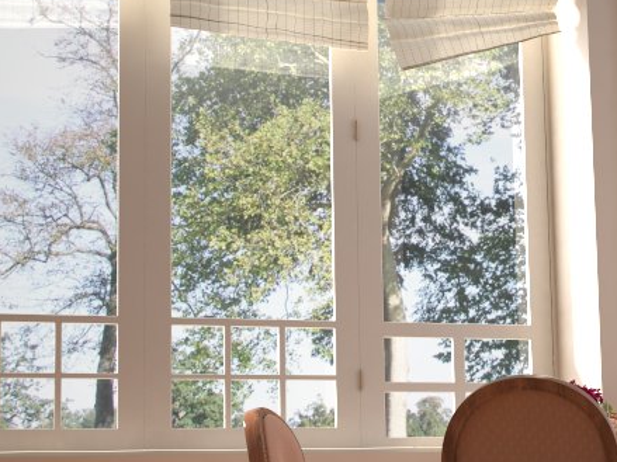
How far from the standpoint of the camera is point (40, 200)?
4611mm

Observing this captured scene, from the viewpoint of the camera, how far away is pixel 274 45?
4.98 metres

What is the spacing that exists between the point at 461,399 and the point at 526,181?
956 mm

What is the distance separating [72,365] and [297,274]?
0.92 m

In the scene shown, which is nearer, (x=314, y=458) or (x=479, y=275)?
(x=314, y=458)

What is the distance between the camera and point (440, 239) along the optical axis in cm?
501

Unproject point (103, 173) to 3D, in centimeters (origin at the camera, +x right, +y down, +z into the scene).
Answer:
(-76, -21, 469)

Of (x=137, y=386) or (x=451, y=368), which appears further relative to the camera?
(x=451, y=368)

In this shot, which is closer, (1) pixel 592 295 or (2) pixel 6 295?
(2) pixel 6 295

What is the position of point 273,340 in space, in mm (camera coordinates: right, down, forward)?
(-134, 419, 4746)

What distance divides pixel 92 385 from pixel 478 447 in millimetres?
2188

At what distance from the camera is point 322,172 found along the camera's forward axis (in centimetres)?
493

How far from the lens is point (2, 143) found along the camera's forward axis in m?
4.61

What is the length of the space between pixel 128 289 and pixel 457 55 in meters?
1.58

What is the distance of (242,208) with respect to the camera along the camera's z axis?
4813mm

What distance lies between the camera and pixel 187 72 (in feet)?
15.9

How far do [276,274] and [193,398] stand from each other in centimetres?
58

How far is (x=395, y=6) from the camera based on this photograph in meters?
4.91

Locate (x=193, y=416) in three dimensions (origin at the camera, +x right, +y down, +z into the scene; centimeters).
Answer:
(-43, 69, 461)

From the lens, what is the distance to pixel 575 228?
196 inches

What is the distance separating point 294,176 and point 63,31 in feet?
3.32
